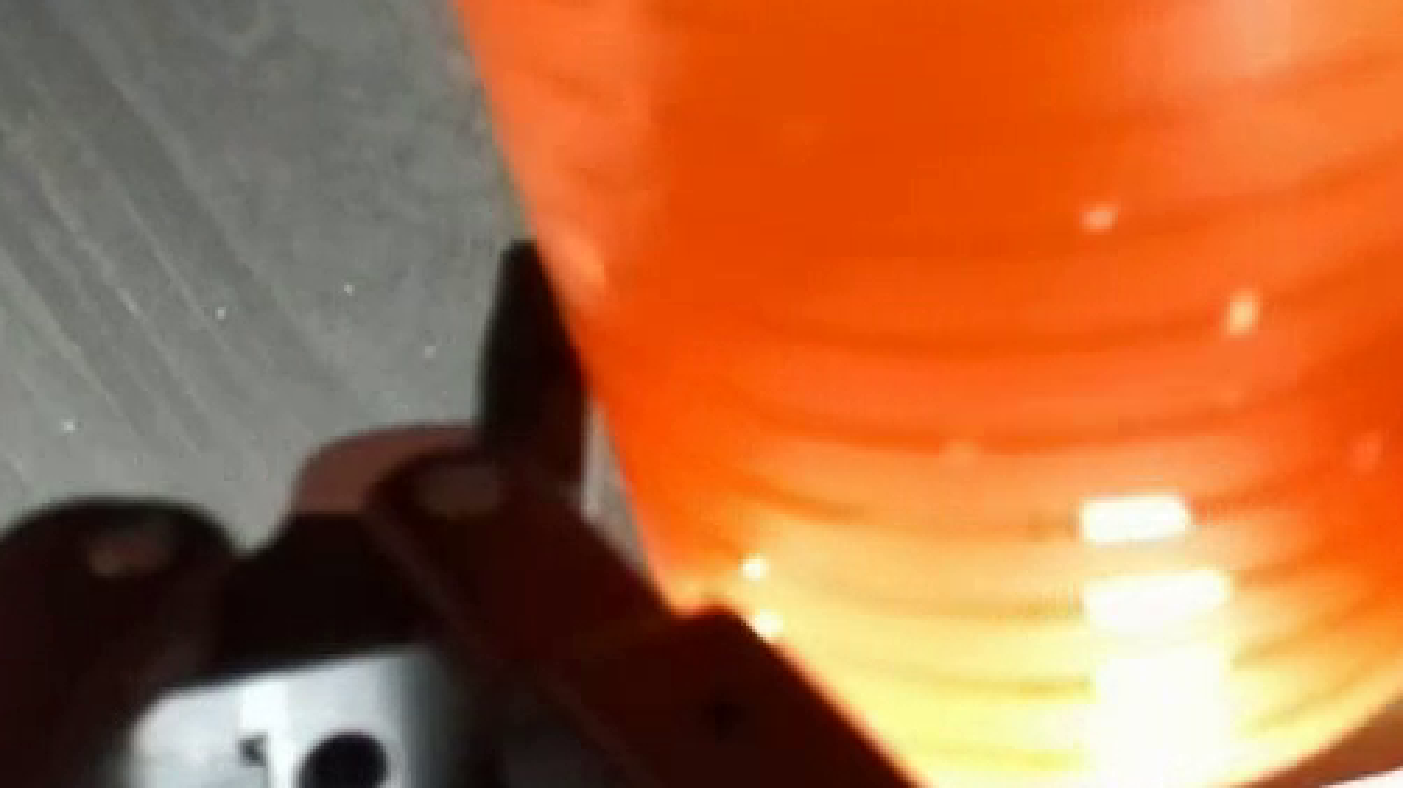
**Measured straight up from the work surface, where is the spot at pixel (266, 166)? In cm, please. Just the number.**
0.0

